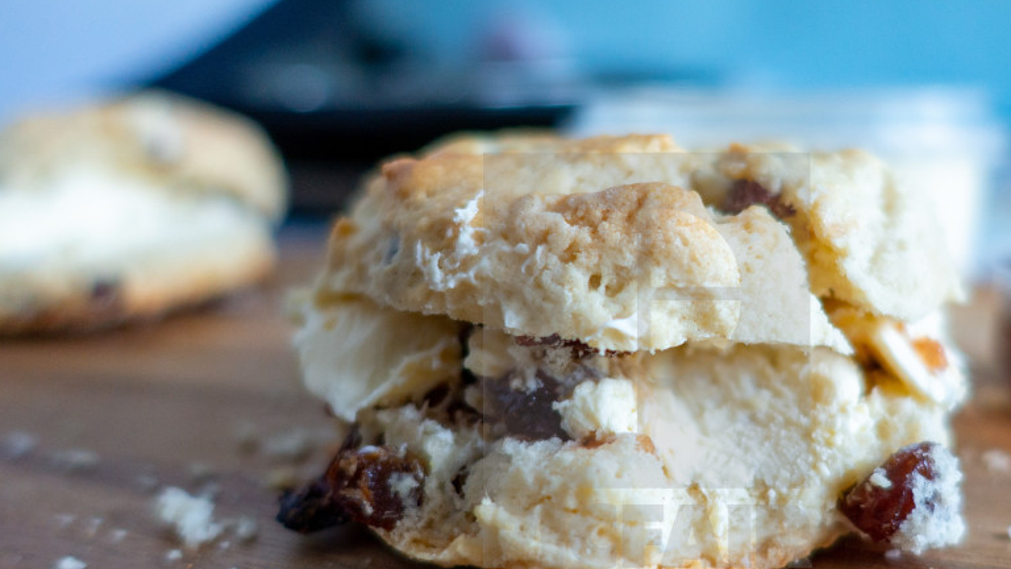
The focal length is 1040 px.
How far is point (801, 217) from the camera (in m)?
0.111
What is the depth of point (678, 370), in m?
0.112
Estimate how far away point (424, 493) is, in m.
0.108
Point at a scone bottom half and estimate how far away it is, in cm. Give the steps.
Location: (633, 360)
Edges: (303, 360), (957, 366)
Size in pixels = sqrt((957 - 303)^2 + (366 - 360)^2) = 654 px
Actual size ≈ 6.8 cm
Distance = focal length * actual size / size in pixels = 1040 * 6.8 / 654 = 10.8 cm
